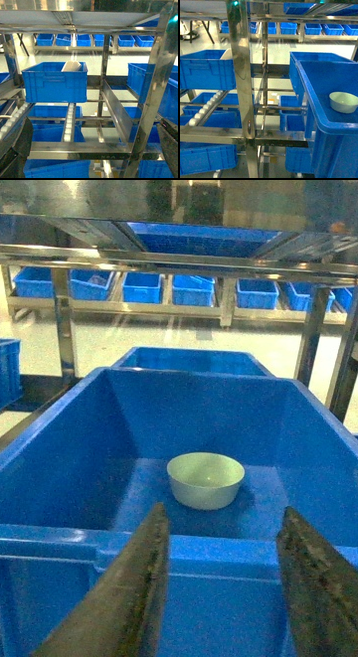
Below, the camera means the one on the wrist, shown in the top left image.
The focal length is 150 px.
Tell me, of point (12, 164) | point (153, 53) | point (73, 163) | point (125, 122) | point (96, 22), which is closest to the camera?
point (12, 164)

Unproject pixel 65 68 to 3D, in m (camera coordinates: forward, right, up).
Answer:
(0.973, -0.150, 0.130)

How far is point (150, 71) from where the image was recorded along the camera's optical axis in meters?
0.343

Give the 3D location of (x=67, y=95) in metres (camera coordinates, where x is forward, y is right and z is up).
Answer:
(0.752, -0.107, -0.031)

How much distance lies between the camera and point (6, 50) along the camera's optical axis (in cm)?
97.0

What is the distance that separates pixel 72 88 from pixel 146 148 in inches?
16.57

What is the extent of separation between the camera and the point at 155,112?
38.0cm

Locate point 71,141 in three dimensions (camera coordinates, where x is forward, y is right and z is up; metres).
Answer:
(0.501, -0.058, -0.178)

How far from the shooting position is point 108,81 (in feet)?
3.735

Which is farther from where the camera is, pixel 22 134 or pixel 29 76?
pixel 29 76

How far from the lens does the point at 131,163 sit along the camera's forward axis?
47.8cm

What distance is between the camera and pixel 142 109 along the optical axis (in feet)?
1.247

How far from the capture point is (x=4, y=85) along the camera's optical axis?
0.944 m

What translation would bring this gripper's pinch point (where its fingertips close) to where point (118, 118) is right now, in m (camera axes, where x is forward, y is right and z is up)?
(0.553, 0.120, -0.104)

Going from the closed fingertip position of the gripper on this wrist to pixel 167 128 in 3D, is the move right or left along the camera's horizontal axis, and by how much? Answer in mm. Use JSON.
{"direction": "right", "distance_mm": 41}

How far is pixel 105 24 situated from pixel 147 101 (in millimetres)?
289

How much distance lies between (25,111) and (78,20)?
0.488 meters

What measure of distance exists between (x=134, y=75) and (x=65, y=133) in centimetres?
64.2

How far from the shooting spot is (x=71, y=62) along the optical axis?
1004 millimetres

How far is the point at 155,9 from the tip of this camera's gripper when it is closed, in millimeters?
266

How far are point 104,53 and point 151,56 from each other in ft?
2.317

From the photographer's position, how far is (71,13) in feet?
1.117

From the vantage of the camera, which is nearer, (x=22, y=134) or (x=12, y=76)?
(x=22, y=134)

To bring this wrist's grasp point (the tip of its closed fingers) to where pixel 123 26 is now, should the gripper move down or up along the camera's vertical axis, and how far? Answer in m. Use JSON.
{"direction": "up", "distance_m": 0.240}

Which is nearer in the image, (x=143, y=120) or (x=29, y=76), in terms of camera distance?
(x=143, y=120)

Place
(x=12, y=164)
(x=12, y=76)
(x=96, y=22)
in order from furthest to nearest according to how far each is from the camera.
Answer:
(x=12, y=76)
(x=96, y=22)
(x=12, y=164)

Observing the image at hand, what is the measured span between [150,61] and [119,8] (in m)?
0.138
